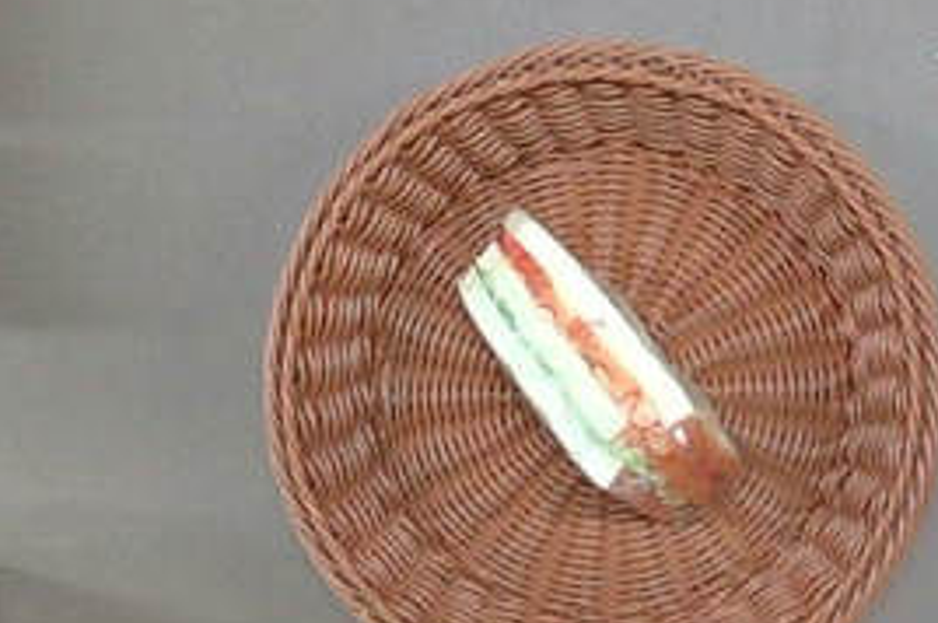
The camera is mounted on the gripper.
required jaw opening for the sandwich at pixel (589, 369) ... 51mm.
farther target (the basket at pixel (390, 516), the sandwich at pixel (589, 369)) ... The basket.
